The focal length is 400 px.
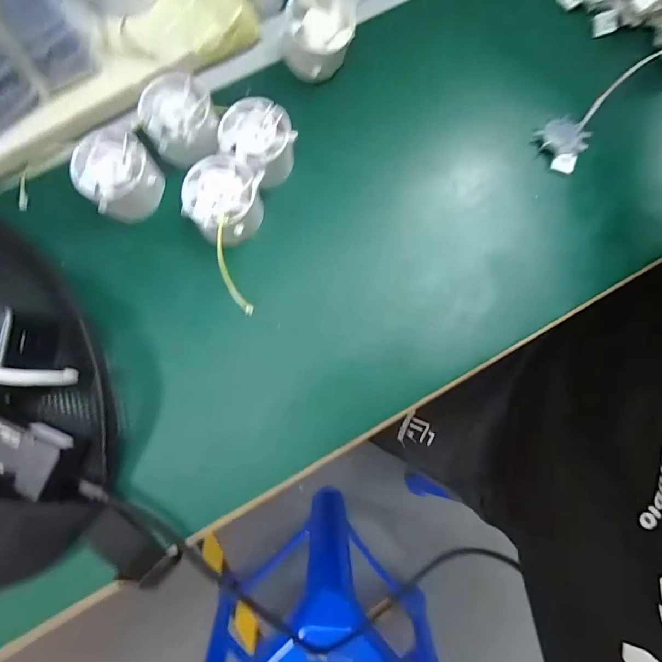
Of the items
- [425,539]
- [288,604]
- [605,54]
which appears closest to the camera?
[605,54]

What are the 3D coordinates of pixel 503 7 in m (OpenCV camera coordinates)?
(0.151, -0.284, 0.352)

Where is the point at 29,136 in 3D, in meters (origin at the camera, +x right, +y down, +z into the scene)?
(-0.219, -0.142, 0.291)

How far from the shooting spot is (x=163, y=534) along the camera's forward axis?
26.5 cm

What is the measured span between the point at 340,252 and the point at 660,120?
29.3 cm

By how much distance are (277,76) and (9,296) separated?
261 millimetres

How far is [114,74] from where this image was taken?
0.301m

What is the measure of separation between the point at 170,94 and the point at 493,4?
290 millimetres

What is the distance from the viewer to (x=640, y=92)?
0.340 meters

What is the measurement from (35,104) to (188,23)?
135mm

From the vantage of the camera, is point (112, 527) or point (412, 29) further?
point (412, 29)

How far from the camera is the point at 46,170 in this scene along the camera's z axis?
307 mm

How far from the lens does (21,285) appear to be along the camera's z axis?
0.283m

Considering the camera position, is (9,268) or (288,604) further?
(288,604)

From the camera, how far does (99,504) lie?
255 millimetres

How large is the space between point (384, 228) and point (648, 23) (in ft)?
0.887

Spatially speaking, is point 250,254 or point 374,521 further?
point 374,521

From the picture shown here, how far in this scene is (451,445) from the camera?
0.439 m

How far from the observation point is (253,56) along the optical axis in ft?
1.099

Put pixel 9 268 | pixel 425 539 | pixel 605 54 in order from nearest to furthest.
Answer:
pixel 9 268 < pixel 605 54 < pixel 425 539

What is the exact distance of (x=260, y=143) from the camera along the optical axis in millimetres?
285

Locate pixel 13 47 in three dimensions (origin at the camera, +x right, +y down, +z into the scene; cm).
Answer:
(-19.8, -17.7, 25.0)

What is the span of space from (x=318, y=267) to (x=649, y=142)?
30.2 centimetres
